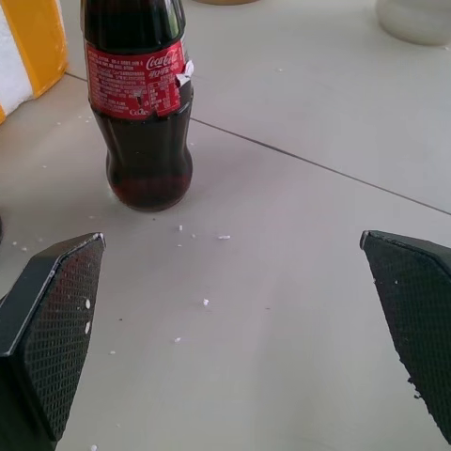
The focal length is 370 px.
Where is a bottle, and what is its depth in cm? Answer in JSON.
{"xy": [139, 68], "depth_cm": 17.1}
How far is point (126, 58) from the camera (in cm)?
16.8
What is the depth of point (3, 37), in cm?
26.8
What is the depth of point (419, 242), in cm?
8.3
